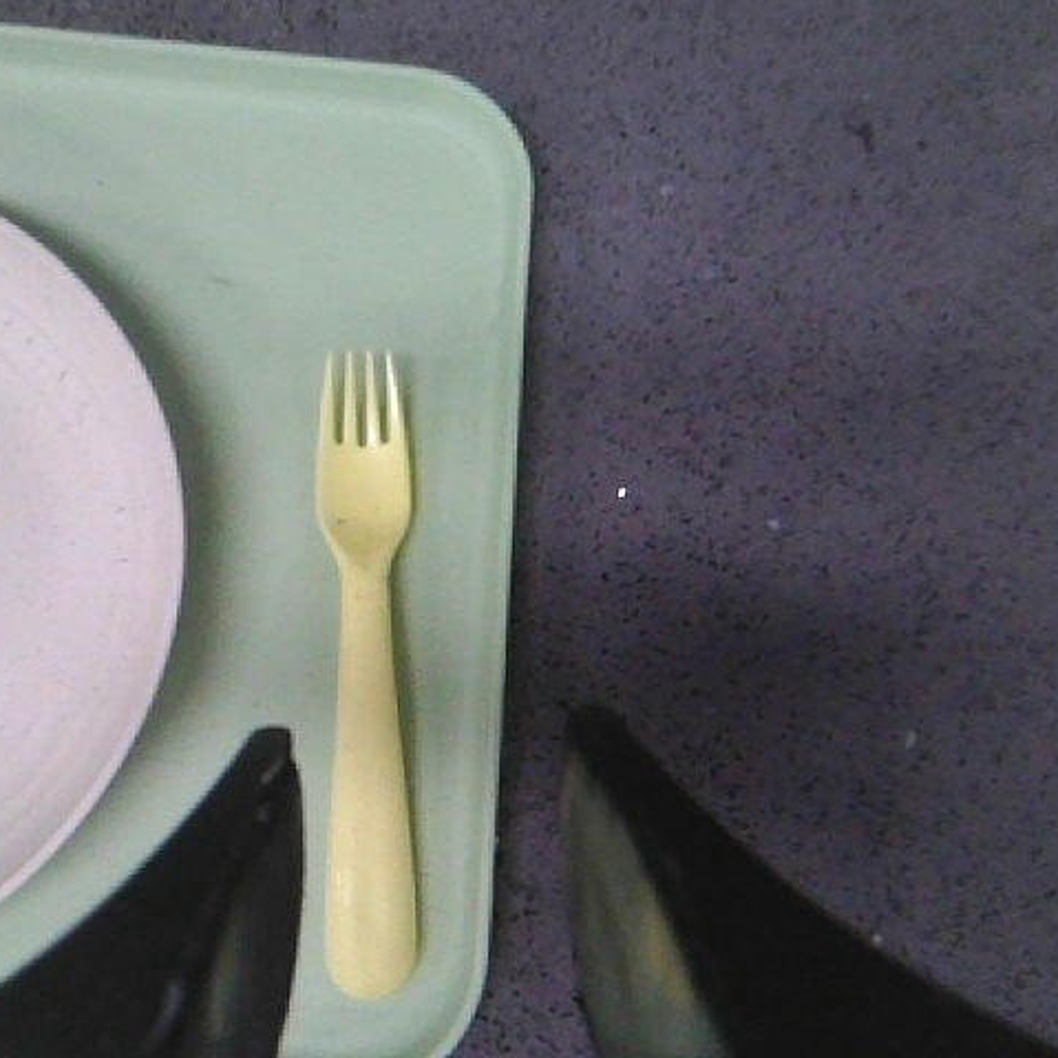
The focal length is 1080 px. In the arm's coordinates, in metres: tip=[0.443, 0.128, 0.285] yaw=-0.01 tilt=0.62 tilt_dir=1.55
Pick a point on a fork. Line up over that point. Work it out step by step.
Fork: pixel (363, 462)
Where the gripper would land: (443, 800)
Gap right in the image ~ -0.020 m
Gap up in the image ~ 0.086 m
Image right, in the arm's axes = (cos(yaw), sin(yaw)) = (cos(-0.01), sin(-0.01)) = (1.000, -0.010)
Image up, in the arm's axes = (-sin(yaw), cos(yaw)) = (0.010, 1.000)
Move = gap right * image right + gap up * image up = -0.020 * (1.000, -0.010) + 0.086 * (0.010, 1.000) = (-0.019, 0.086) m
New position = tip + move = (0.443, 0.128) + (-0.019, 0.086) = (0.424, 0.214) m
Length of the move = sqrt((-0.019)**2 + 0.086**2) = 0.088 m
Lined up to begin with (within 0.02 m)? 0.088 >= 0.02, so no
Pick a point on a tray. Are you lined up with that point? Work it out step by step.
Tray: pixel (268, 213)
Where the gripper would land: (443, 800)
Gap right in the image ~ -0.046 m
Gap up in the image ~ 0.160 m
Image right, in the arm's axes = (cos(yaw), sin(yaw)) = (cos(-0.01), sin(-0.01)) = (1.000, -0.010)
Image up, in the arm's axes = (-sin(yaw), cos(yaw)) = (0.010, 1.000)
Move = gap right * image right + gap up * image up = -0.046 * (1.000, -0.010) + 0.160 * (0.010, 1.000) = (-0.044, 0.160) m
New position = tip + move = (0.443, 0.128) + (-0.044, 0.160) = (0.399, 0.288) m
Length of the move = sqrt((-0.044)**2 + 0.160**2) = 0.166 m
Lined up (within 0.02 m)? 0.166 >= 0.02, so no
